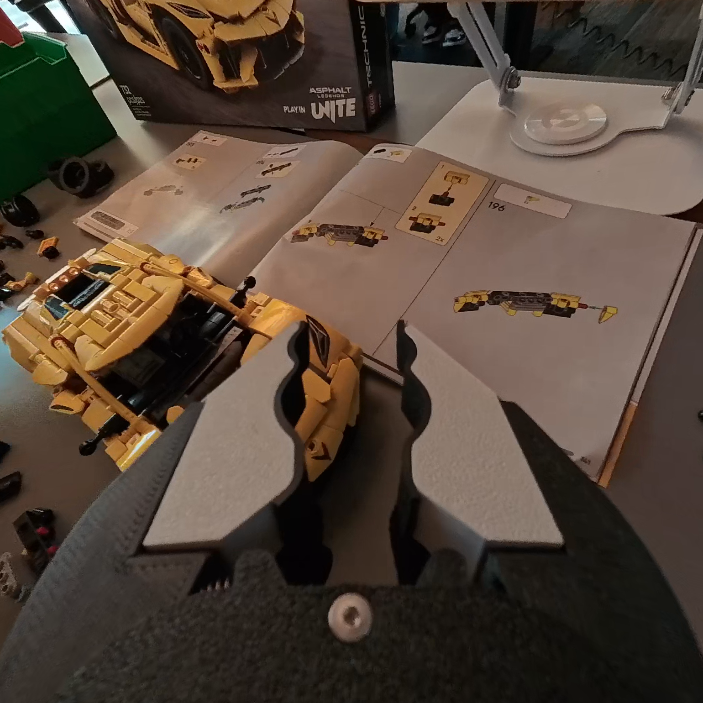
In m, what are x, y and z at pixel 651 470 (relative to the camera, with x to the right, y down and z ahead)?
(0.141, 0.056, 0.167)

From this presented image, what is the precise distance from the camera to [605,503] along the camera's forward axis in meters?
0.067

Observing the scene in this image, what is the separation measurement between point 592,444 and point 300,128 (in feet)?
1.399

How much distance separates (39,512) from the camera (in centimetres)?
21.9

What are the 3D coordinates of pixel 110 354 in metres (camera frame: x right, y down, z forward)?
(-0.124, 0.002, 0.192)

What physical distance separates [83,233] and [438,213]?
382mm

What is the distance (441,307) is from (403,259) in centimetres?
5.1

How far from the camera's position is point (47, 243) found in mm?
413

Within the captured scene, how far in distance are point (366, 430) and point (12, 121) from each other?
22.96 inches

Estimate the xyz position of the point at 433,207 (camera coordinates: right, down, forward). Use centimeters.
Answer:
(6.4, -11.1, 28.8)

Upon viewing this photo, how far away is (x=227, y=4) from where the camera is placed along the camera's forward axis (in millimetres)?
363

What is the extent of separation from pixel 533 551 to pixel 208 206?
39.8cm

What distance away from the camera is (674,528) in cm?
15.3

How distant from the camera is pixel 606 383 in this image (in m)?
0.193

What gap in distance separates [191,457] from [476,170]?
0.999 feet

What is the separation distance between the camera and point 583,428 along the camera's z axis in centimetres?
18.3

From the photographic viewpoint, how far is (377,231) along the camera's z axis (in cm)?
28.6

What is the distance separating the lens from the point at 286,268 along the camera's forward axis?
28.2cm
